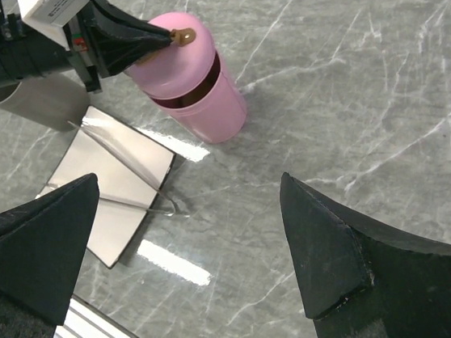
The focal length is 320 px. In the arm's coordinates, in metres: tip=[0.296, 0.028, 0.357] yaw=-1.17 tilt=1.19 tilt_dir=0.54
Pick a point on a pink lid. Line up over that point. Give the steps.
Pink lid: at (168, 77)
Spot straight below the gripper: (275, 219)
Gap right in the picture ≈ -0.087 m
Gap up in the picture ≈ 0.148 m
Picture right, in the arm's axes = (cos(yaw), sin(yaw)) = (cos(-1.17), sin(-1.17)) = (0.390, -0.921)
Picture up, in the arm's axes = (-sin(yaw), cos(yaw)) = (0.921, 0.390)
Move = gap right × picture right + gap up × picture up = -0.087 × (0.390, -0.921) + 0.148 × (0.921, 0.390) = (0.102, 0.138) m
Target = tip + move = (0.296, 0.028) + (0.102, 0.138) = (0.398, 0.166) m
Distance to move = √(0.102² + 0.138²) = 0.172 m
Lined up before moving (within 0.02 m)? 0.172 ≥ 0.02, so no
